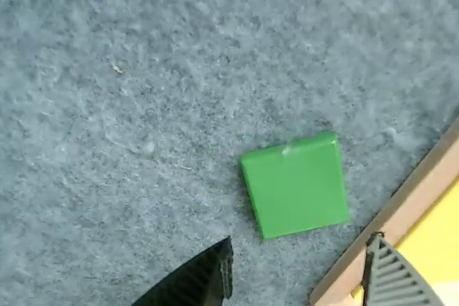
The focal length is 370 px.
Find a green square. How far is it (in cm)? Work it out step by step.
Position in the image: (297, 187)
Endpoints: (249, 195), (343, 175)
Span in the image = √((343 - 249)² + (195 - 175)²) = 96 px
Real span ≈ 3.6 cm
Depth = focal length · real span / span in the image = 370 · 3.6 / 96 = 13.9 cm
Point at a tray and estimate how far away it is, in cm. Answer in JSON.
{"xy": [413, 204], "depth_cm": 14.3}
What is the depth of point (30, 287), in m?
0.174
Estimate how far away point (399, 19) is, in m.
0.123
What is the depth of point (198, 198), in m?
0.153
